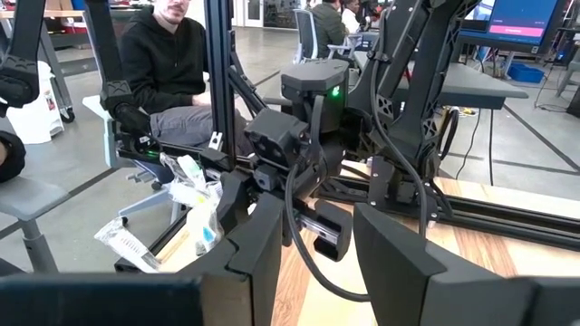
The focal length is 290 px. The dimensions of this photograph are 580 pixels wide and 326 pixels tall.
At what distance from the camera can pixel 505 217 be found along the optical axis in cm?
55.1

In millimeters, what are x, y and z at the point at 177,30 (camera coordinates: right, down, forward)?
(-514, -611, 1331)

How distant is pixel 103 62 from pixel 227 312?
72.5 centimetres

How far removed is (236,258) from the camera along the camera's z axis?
0.064m

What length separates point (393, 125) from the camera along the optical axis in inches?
18.27

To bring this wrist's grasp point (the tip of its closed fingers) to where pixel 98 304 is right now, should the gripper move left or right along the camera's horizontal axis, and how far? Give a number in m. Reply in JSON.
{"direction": "left", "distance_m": 0.034}

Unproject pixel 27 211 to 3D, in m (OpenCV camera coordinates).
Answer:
(-0.546, 0.099, 0.606)

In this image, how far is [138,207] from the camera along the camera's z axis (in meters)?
1.704

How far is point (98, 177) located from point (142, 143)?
172.8 cm

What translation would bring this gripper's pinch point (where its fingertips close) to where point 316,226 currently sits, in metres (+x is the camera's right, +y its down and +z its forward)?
(0.013, 0.037, 0.152)

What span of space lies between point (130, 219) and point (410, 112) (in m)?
1.742

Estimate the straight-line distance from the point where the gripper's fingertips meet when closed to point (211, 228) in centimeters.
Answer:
17.9

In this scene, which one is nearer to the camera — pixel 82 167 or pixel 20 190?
pixel 20 190

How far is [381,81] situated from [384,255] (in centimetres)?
32.0

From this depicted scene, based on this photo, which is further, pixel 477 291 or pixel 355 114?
pixel 355 114

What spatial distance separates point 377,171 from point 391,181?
4.5cm

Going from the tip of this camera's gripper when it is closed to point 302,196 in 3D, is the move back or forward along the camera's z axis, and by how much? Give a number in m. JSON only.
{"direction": "forward", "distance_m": 0.178}

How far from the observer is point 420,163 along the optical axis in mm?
476

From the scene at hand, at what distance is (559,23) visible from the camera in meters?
0.623

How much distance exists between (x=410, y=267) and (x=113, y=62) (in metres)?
0.730

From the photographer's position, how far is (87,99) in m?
1.150

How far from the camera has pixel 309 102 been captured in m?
0.296

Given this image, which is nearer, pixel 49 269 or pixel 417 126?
pixel 417 126

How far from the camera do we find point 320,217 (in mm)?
258

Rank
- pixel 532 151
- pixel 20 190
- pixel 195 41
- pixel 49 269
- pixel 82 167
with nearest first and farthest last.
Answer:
pixel 20 190 < pixel 49 269 < pixel 195 41 < pixel 82 167 < pixel 532 151

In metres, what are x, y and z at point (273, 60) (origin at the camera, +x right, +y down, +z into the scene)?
(-0.243, -1.531, 4.321)

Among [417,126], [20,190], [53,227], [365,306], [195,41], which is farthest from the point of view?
[53,227]
